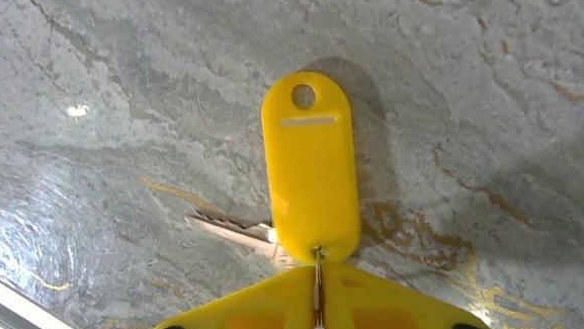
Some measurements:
Is the yellow key tag at pixel (309, 164) down or up from the silver key at pixel (231, 227), going by the image?
1. up
2. down
Answer: 1
The silver key at pixel (231, 227) left of the jaws?
1. Yes
2. No
Answer: 1
